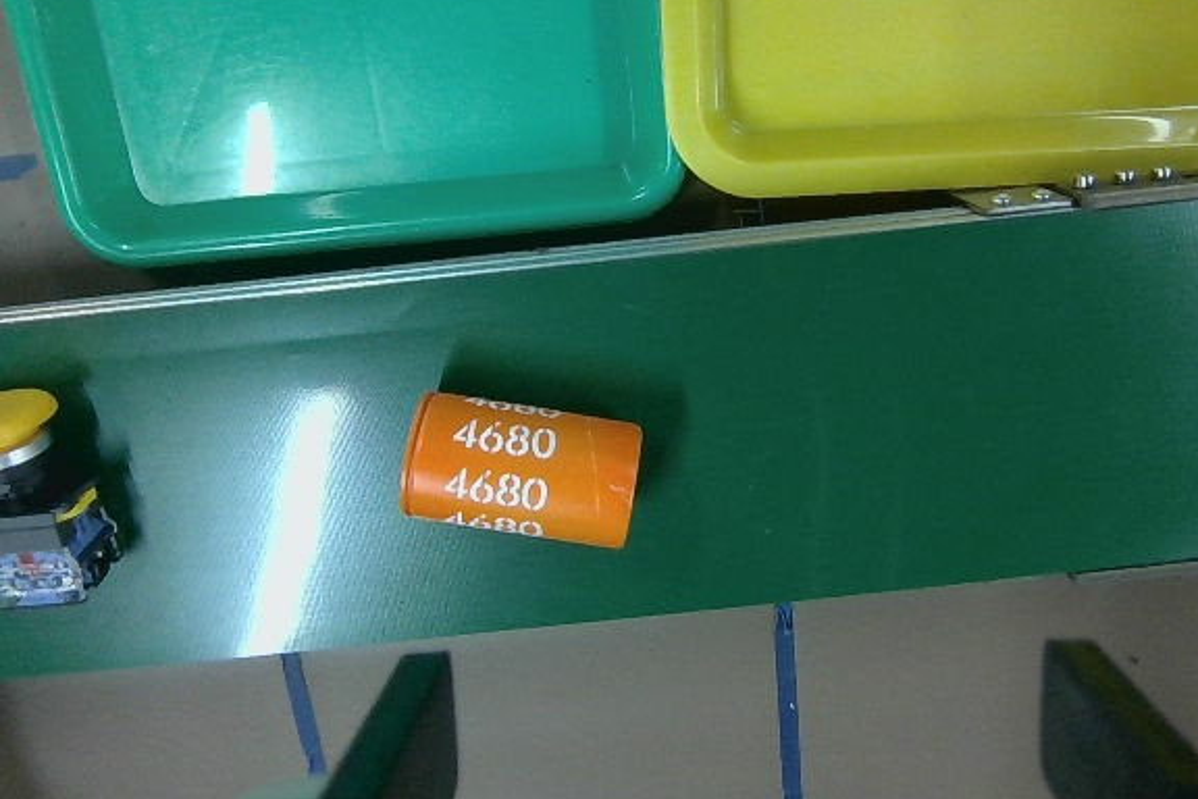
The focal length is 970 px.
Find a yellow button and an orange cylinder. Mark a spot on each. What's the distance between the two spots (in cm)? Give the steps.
Yellow button: at (25, 406), depth: about 34.8 cm
Orange cylinder: at (491, 465), depth: about 33.7 cm
Gap in the image plane: about 17.2 cm
Depth gap = 34.8 - 33.7 = 1.1 cm
Straight-line distance = sqrt(gap in the image plane^2 + depth gap^2) = sqrt(17.2^2 + 1.1^2) = 17.2 cm
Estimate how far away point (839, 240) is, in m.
0.347
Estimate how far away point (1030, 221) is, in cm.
34.7
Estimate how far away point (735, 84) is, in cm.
39.7
